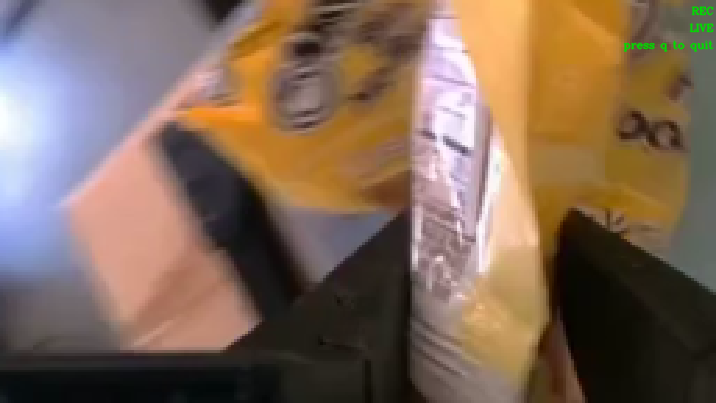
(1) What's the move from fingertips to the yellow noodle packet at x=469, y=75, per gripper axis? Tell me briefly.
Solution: Looks like 0.005m left, 0.034m up and 0.011m back.
